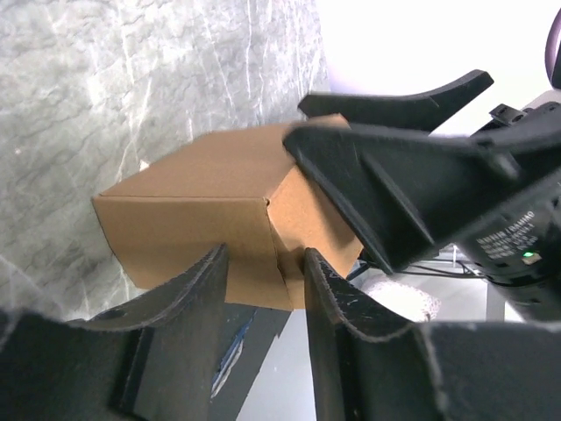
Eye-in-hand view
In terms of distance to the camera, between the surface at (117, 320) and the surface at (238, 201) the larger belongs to the surface at (238, 201).
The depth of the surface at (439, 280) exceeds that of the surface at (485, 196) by 569 millimetres.
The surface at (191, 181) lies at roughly 171 millimetres from the camera.
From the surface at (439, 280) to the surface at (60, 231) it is 713 millimetres.
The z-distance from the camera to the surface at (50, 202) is 157 millimetres.
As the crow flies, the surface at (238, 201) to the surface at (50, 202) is 90 millimetres.
